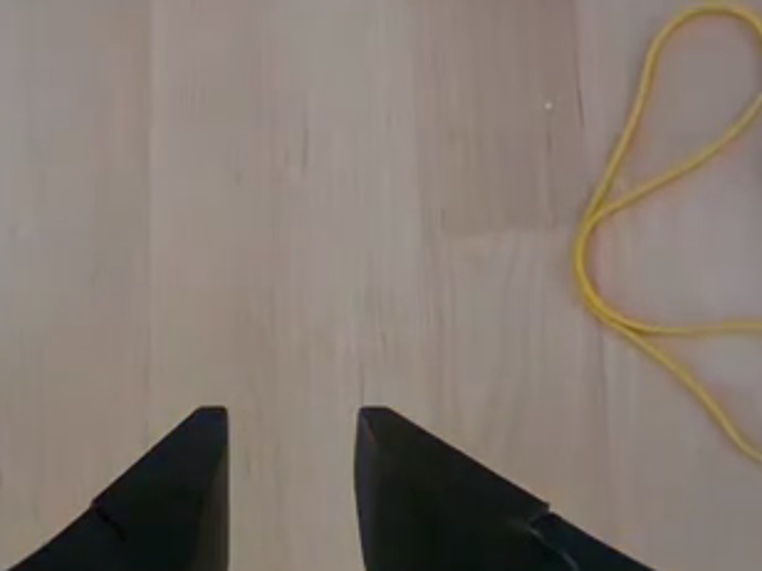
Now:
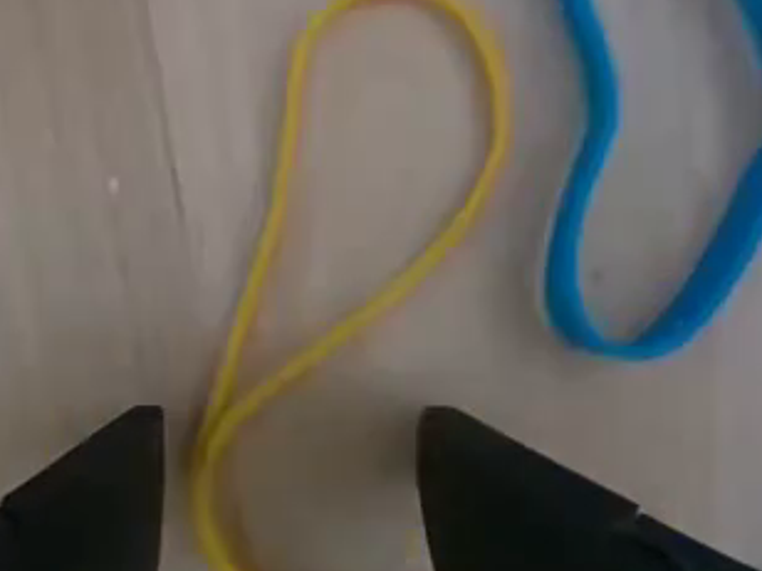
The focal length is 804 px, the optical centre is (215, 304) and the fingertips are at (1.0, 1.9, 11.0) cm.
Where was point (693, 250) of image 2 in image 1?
out of view
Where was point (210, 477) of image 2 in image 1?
[583, 241]
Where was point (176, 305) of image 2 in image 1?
[575, 159]
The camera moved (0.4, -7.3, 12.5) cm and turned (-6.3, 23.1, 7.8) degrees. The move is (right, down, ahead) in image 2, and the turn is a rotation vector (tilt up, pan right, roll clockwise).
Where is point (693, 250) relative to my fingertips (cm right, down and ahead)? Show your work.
Same point in image 1: out of view, so can't triangulate
Estimated depth ≈ 10.9 cm
Right of the camera = (x − centre x) × depth ÷ focal length = (693 − 215) × 10.9 ÷ 804 = 6.5 cm
Down from the camera = (y − centre y) × depth ÷ focal length = (250 − 304) × 10.9 ÷ 804 = -0.7 cm
From the fingertips = (right, down, depth) − fingertips = (6.5, -0.7, 10.9) − (1.0, 1.9, 11.0) = (5.5, -2.6, -0.1) cm
If I closed now, would that point be between the fingertips? no
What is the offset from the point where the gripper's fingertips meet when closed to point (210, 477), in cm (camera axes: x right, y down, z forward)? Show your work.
Same point in image 1: (583, 241)
Lens distortion: small
Without the rotation = (583, 241) rotated by (6.3, -23.1, -7.8) degrees = (223, 135)
Parallax in y = 135 − 477 = -342 px
Pixels from centre = 135 − 304 = -169 px
Depth = (focal length × move down − pixels from centre × move ahead) ÷ parallax = (804 × (-7.3) − (-169) × 12.5) ÷ (-342) = (-5869.2 − (-2112.5)) ÷ (-342) = -3756.7 ÷ (-342) = 11.0 cm
Right of the camera = (x − centre x) × depth ÷ focal length = (210 − 215) × 11.0 ÷ 804 = -0.1 cm
Down from the camera = (y − centre y) × depth ÷ focal length = (477 − 304) × 11.0 ÷ 804 = 2.4 cm
From the fingertips = (right, down, depth) − fingertips = (-0.1, 2.4, 11.0) − (1.0, 1.9, 11.0) = (-1.1, 0.5, 0.0) cm
If I closed now, would that point be between the fingertips? yes
